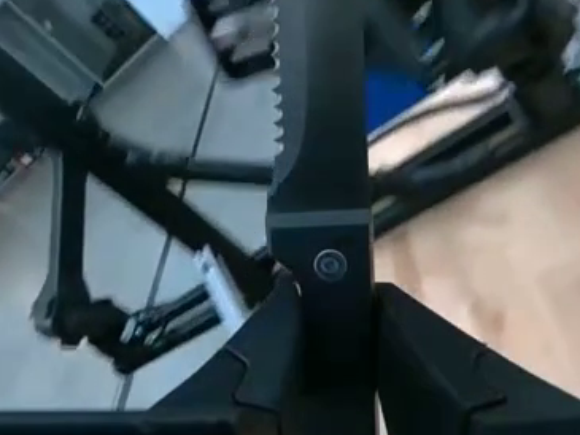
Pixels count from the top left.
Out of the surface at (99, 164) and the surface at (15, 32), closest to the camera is the surface at (99, 164).
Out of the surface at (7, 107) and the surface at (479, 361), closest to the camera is the surface at (479, 361).
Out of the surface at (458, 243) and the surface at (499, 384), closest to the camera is the surface at (499, 384).
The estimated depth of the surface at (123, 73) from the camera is 5425 mm.
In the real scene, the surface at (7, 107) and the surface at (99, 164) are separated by 91 mm, point to point.
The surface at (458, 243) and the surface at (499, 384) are 430 mm apart.
